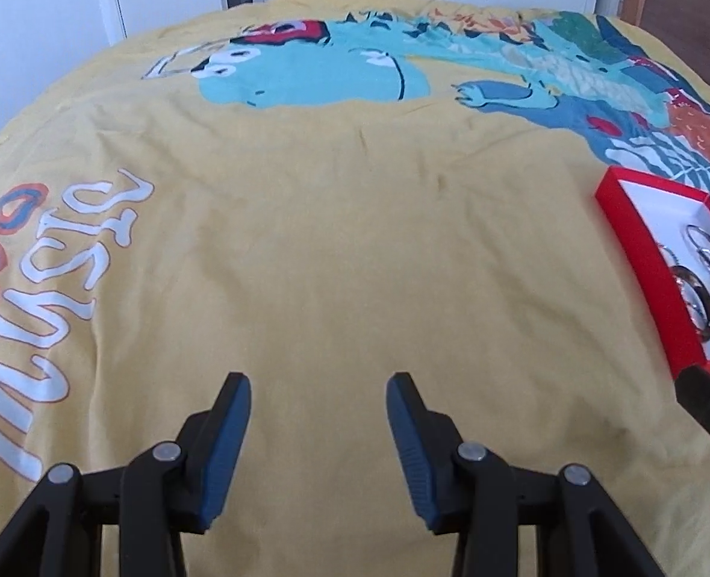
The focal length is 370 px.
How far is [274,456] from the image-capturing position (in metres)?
0.164

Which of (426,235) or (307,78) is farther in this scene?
(307,78)

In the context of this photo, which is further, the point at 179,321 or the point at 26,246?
the point at 26,246

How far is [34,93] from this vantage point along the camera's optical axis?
104.0cm

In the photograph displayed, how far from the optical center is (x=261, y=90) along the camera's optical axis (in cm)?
40.8

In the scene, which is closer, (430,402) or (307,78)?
(430,402)

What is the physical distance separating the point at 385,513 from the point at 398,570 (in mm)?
30

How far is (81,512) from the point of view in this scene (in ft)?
0.172

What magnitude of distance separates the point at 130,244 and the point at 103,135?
214 mm

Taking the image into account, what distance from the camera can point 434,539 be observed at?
0.141 metres

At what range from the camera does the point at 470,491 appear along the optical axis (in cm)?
7.0

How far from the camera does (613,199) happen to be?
0.274 m

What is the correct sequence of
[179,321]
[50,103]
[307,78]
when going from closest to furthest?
[179,321]
[307,78]
[50,103]

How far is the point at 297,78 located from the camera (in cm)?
43.2

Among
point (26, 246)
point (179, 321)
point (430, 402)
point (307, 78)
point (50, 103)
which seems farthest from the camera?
point (50, 103)

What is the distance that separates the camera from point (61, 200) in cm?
27.3

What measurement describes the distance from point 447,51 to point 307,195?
45.7 cm

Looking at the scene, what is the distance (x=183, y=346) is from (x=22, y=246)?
0.710ft

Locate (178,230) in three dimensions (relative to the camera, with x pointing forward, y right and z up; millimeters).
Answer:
(262, -136, 45)

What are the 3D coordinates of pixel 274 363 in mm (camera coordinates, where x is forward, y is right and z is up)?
(196, -43, -41)

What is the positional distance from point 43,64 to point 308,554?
2.090 meters

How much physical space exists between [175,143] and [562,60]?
0.762 metres

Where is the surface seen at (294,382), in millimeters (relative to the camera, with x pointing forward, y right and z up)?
(190, -32, -50)
